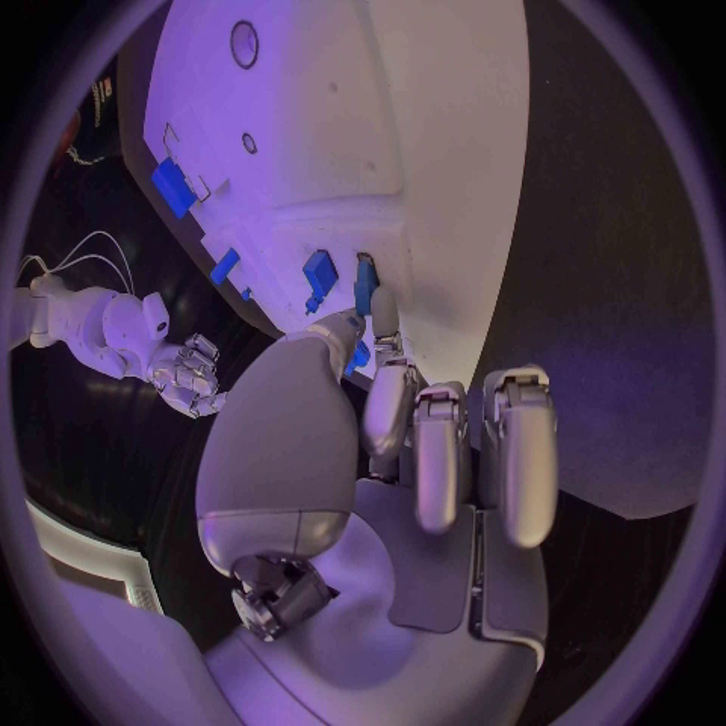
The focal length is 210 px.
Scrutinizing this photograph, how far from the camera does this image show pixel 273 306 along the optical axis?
299 mm

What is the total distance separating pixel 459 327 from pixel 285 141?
0.451 feet

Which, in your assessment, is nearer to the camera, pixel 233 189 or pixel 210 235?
pixel 233 189

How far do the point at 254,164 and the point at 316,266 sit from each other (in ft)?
0.24

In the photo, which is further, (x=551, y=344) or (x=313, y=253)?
(x=313, y=253)

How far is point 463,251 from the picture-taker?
0.09 m

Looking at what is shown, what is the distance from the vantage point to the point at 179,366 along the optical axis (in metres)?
0.22

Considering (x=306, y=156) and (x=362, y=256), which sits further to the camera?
(x=362, y=256)

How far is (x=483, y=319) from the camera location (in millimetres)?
114

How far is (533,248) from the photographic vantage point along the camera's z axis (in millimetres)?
69

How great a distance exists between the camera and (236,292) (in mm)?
398

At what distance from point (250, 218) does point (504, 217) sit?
198 millimetres

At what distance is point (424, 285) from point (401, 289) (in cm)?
1.4

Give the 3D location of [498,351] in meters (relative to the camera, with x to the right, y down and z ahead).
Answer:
(0.093, -0.007, 0.127)

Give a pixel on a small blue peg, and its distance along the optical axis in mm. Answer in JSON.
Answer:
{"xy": [363, 283], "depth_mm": 116}

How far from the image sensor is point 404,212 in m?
0.09

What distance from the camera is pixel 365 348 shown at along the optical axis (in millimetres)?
226

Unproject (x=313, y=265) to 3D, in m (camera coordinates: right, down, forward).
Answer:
(-0.034, -0.053, 0.129)
